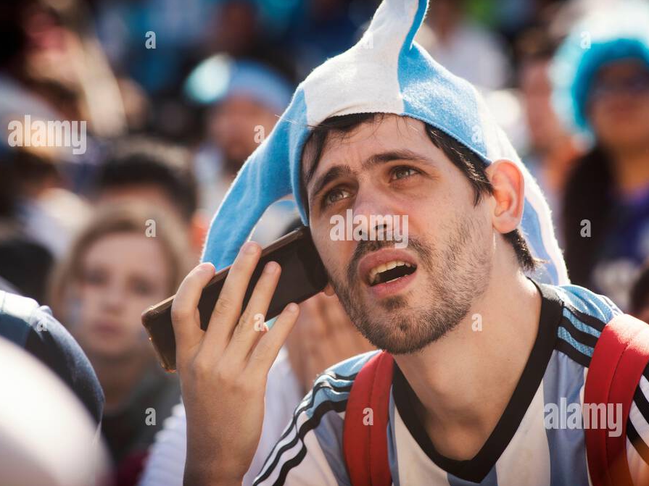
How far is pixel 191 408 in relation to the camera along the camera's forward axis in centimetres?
216

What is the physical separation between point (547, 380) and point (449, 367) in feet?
0.67

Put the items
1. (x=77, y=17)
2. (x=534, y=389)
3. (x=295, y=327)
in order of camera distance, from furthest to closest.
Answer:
(x=77, y=17), (x=295, y=327), (x=534, y=389)

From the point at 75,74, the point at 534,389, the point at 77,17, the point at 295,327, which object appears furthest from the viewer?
the point at 77,17

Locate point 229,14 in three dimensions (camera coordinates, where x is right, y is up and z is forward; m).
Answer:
(-0.48, 1.17, 5.24)

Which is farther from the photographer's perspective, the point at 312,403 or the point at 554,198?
the point at 554,198

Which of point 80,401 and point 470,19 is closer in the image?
point 80,401

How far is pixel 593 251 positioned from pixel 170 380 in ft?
4.22

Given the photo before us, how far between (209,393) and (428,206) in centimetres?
60

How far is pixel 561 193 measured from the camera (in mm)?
3559

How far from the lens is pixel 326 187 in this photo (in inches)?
83.0

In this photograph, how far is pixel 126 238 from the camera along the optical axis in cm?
302

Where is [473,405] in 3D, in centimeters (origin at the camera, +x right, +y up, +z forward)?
(31, -34, 211)

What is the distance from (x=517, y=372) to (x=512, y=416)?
0.30 ft

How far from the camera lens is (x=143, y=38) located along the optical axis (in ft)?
20.0

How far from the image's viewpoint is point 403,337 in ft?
6.79

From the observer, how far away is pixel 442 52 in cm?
444

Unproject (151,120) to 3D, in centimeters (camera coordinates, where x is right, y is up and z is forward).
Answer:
(-94, 67, 560)

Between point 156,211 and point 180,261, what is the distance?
53cm

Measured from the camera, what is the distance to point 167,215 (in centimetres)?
354

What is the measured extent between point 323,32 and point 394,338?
3436mm

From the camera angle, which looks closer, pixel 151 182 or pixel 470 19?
pixel 151 182

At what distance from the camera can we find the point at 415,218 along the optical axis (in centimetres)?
205
